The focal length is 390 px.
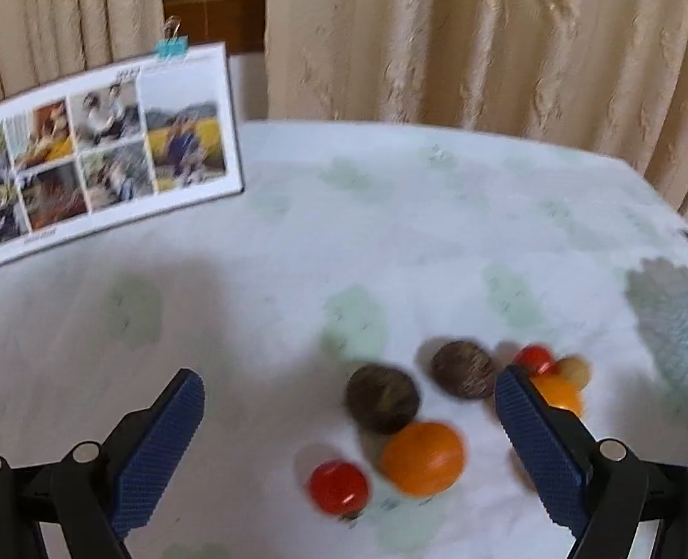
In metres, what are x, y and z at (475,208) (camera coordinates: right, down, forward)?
(0.125, -0.067, 0.348)

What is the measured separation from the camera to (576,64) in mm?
608

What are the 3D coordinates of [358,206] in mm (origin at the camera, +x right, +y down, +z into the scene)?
(13, -64, 337)

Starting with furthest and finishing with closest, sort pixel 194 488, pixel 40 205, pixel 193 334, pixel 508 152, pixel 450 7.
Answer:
pixel 450 7, pixel 508 152, pixel 40 205, pixel 193 334, pixel 194 488

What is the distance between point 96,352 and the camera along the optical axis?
0.686 ft

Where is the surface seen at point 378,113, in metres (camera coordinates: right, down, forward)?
(0.055, -0.263, 0.572)

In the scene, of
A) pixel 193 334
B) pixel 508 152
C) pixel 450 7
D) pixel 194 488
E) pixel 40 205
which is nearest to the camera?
pixel 194 488

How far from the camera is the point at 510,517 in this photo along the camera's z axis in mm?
157

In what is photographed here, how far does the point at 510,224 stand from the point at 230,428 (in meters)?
0.291

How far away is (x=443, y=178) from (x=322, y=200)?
0.133 metres

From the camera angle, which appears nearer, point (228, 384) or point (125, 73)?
point (228, 384)

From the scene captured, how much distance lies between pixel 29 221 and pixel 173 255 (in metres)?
0.151

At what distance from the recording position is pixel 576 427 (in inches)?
2.87

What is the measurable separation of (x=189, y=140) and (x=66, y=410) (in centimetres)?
23.6

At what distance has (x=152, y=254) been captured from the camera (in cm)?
27.8

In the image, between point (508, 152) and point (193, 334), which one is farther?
point (508, 152)

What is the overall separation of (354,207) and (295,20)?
1.268 ft

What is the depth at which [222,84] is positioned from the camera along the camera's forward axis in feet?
0.958

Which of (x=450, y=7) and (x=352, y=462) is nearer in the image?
(x=352, y=462)

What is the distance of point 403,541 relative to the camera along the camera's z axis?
15.1 centimetres

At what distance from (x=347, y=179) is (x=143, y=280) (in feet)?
0.694

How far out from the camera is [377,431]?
0.610ft

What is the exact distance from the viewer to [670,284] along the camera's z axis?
289 mm
